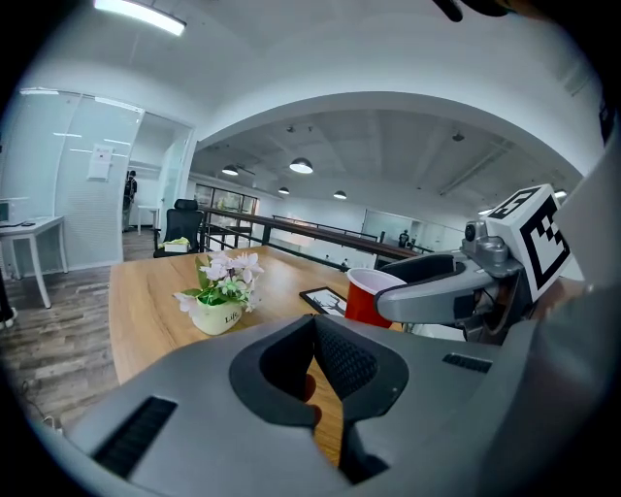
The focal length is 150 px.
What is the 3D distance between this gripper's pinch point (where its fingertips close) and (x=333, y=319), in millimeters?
14

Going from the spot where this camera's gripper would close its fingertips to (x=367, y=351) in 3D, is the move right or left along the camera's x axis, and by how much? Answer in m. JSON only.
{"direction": "right", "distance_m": 0.017}

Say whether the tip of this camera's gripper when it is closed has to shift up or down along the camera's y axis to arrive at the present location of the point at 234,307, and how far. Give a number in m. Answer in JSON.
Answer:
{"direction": "down", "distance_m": 0.094}

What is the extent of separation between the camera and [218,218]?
5.55 m

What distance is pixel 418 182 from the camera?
13.618 ft

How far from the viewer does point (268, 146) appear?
3.94 meters

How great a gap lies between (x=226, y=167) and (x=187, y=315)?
16.401 feet

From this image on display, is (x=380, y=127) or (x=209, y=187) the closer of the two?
(x=380, y=127)

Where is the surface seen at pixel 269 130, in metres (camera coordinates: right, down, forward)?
(-1.088, -3.021, 3.164)

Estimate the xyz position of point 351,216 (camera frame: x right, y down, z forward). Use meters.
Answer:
(1.577, -1.142, 5.516)

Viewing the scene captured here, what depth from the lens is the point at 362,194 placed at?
5.30 metres

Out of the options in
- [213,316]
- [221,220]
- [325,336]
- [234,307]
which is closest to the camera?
[325,336]

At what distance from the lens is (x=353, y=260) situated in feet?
17.29

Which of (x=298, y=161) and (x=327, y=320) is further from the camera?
(x=298, y=161)

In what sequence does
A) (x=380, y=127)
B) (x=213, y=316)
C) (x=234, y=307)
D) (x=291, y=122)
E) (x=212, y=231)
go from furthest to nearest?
1. (x=212, y=231)
2. (x=291, y=122)
3. (x=380, y=127)
4. (x=234, y=307)
5. (x=213, y=316)

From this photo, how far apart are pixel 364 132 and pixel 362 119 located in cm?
43.1

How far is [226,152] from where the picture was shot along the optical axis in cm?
412.7

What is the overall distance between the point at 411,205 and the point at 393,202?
2.295 feet

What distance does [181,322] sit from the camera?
0.27m

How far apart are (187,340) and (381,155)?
482.7cm

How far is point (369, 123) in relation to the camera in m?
2.44

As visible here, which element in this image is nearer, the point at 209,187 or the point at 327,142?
the point at 327,142

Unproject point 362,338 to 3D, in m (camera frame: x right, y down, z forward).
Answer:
(0.026, 0.047, 0.066)

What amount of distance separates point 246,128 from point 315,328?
2.36 meters

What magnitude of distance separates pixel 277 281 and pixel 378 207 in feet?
18.06

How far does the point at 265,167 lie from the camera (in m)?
5.25

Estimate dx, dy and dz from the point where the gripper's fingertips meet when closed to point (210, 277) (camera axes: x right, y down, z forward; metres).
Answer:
(-0.212, 0.009, 0.150)
